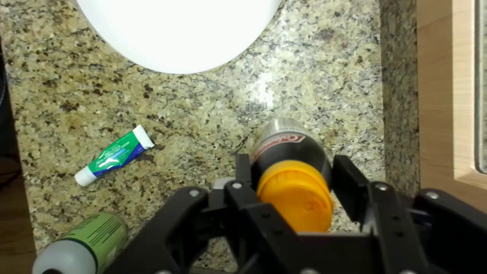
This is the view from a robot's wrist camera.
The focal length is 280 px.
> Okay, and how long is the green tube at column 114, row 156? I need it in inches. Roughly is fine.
5 inches
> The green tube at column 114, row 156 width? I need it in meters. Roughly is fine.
0.03 meters
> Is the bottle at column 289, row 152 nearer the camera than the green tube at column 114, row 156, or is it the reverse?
the bottle
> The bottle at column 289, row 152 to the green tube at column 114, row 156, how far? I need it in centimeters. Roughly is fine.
33 centimeters
